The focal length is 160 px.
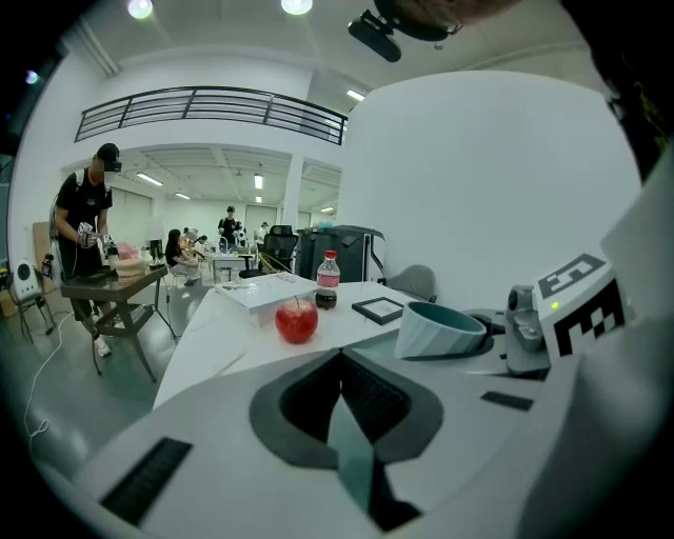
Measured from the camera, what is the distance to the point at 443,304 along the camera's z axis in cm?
118.3

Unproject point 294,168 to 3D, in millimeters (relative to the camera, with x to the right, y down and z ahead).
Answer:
(-735, -1725, 2366)

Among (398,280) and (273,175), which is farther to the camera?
(273,175)

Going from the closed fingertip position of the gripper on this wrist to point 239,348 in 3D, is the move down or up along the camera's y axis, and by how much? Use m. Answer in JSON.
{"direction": "down", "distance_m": 0.078}

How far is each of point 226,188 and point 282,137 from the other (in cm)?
328.5

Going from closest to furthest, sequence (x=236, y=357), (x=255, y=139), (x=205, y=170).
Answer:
(x=236, y=357) → (x=255, y=139) → (x=205, y=170)

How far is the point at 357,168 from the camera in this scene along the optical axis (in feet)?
7.326

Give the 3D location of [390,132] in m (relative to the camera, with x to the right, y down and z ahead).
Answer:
(0.666, -1.778, 1.595)

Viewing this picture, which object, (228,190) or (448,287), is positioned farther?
(228,190)

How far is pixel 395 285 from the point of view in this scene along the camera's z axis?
1461 mm

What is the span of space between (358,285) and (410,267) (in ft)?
3.065

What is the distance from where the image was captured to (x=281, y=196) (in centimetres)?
461.1

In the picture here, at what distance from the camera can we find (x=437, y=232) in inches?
48.49

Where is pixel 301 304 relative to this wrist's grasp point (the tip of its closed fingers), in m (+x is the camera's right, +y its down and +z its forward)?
(-0.073, 0.008, 0.170)

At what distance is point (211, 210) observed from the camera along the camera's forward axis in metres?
4.308

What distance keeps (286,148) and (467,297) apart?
3168 mm

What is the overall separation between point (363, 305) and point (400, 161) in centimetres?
181.1

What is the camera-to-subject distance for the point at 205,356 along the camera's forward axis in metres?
0.189

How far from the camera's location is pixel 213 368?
6.78 inches

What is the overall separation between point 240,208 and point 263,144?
3.494 metres

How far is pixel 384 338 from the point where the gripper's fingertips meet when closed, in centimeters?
23.6

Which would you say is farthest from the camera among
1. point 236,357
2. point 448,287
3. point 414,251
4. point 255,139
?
point 255,139

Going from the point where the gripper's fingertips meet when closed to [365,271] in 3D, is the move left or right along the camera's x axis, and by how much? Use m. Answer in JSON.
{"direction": "right", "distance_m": 0.256}

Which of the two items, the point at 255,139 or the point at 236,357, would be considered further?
the point at 255,139

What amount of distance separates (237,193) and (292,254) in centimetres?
382.1

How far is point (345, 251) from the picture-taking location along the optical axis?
136.6 cm

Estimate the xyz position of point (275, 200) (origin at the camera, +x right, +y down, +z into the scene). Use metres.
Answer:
(-2.025, -2.289, 4.716)
